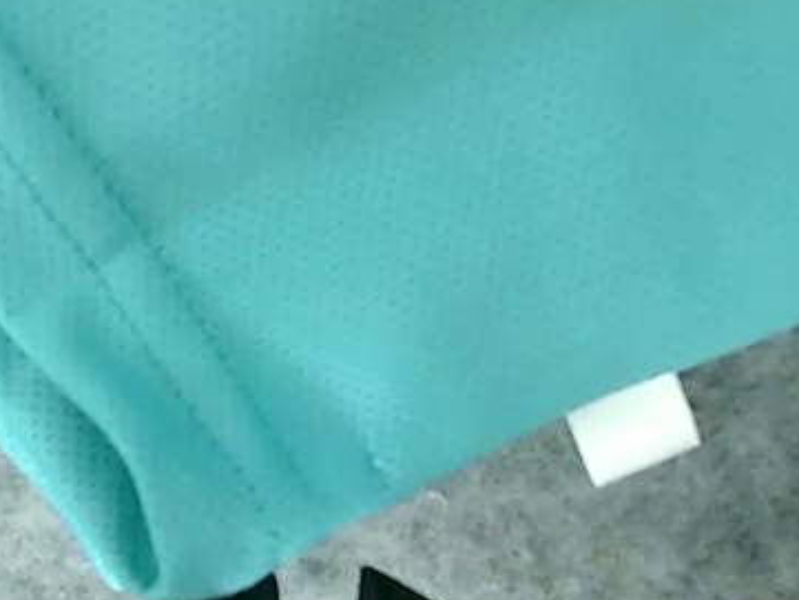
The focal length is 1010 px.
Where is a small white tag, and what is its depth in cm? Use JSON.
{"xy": [629, 428], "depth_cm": 12.7}
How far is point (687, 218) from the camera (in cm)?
11.5
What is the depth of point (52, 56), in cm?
10.1
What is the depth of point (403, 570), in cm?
13.8
